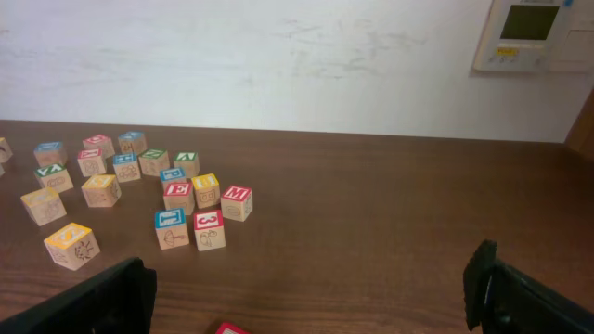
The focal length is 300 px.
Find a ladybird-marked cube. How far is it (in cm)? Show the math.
Pixel: (71, 245)
Endpoints: (61, 228), (84, 263)
Size in pixels = √((84 − 61)² + (263 − 228)²) = 42 px
Physical size ≈ 4.3 cm
Depth = focal length × physical size / size in pixels = 300 × 4.3 / 42 = 30.7 cm
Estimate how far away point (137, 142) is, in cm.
50.9
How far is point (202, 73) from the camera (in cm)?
58.1
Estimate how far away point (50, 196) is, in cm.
35.9
